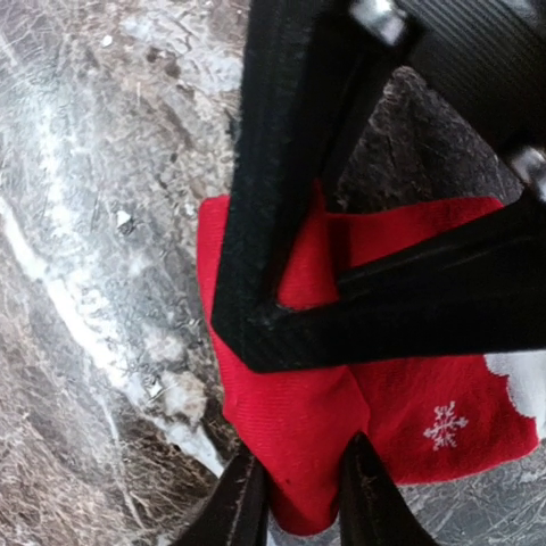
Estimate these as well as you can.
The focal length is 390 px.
TCP centering move for the red fabric sock: 4.2cm right, 0.7cm up
jaw tips to the red fabric sock forward along the tool axis: 1.0cm
